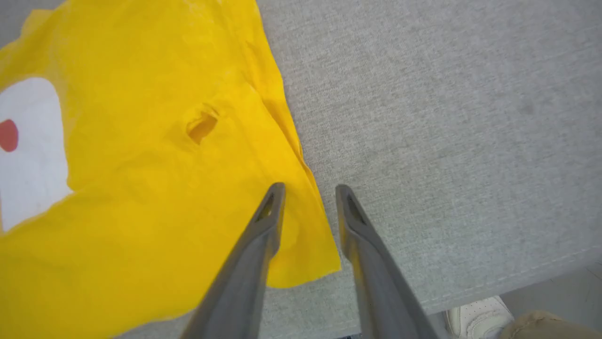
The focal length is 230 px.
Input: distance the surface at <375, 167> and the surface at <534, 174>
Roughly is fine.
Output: ~0.08 metres
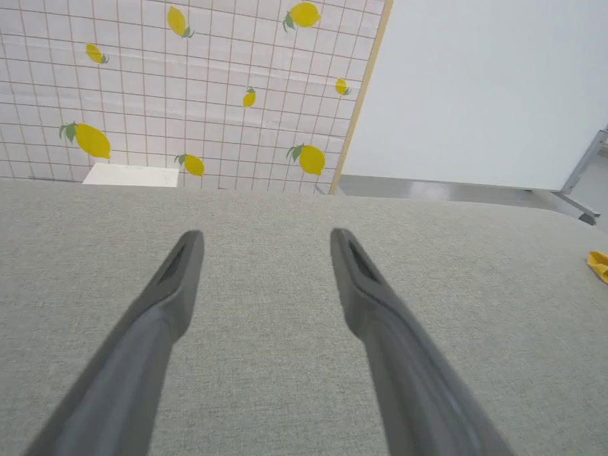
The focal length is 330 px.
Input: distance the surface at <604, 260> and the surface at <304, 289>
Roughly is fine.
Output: ~0.40 metres
